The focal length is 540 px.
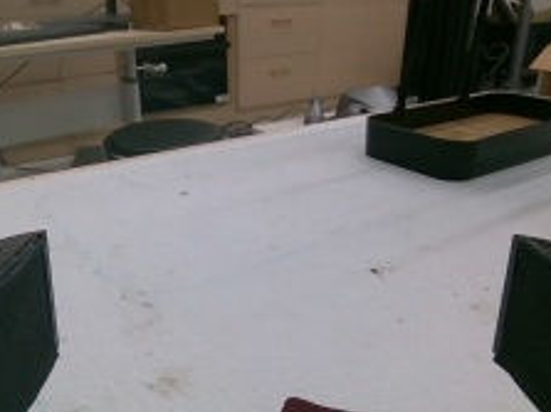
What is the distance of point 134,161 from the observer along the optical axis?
0.44 m

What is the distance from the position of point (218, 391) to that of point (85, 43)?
4.538 ft

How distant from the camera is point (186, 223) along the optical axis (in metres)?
0.33

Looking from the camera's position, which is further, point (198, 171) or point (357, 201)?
point (198, 171)

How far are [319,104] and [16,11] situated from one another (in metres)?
1.56

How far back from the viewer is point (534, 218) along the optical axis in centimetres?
34.5

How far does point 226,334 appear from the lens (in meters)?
0.22

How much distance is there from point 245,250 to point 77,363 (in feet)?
0.39

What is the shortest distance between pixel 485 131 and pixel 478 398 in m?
0.35

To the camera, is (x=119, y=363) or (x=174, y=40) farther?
(x=174, y=40)

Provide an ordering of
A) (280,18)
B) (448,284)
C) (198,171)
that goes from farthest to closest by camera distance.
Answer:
(280,18)
(198,171)
(448,284)

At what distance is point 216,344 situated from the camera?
217mm

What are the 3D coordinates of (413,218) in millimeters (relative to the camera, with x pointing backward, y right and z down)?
(-341, 84, 8)

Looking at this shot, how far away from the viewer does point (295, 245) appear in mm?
304

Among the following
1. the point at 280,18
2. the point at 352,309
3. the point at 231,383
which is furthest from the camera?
the point at 280,18

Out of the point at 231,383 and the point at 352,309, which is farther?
the point at 352,309

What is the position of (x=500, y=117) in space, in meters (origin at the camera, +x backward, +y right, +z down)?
(-0.553, 0.218, -0.086)

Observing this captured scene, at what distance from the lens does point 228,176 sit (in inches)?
16.02

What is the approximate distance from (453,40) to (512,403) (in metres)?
1.41

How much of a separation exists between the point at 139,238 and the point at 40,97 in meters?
1.71

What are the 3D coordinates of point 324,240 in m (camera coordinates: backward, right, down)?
(-0.309, 0.027, 0.020)

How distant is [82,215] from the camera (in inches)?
13.16

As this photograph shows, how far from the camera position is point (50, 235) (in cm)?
30.8
